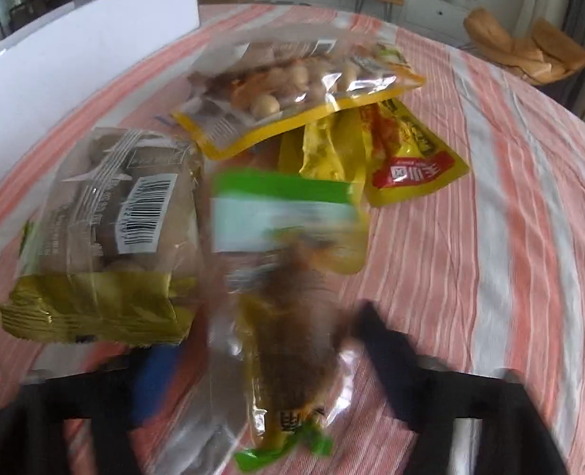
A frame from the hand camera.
Question: please estimate depth for pixel x=502, y=118
Answer: about 24.1 centimeters

Question: What's the depth to pixel x=379, y=403?
Answer: about 10.2 centimeters

Question: Looking at this photo, would you say pixel x=376, y=213 is nearer to the camera than pixel x=418, y=127? Return a boolean.
Answer: true

Question: From the camera's point of view, is pixel x=262, y=383 or pixel x=148, y=128 farther away?
Answer: pixel x=148, y=128

